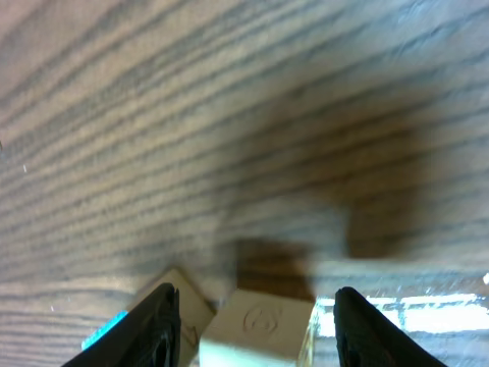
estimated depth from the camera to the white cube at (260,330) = 4 inches
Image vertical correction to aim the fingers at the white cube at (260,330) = down
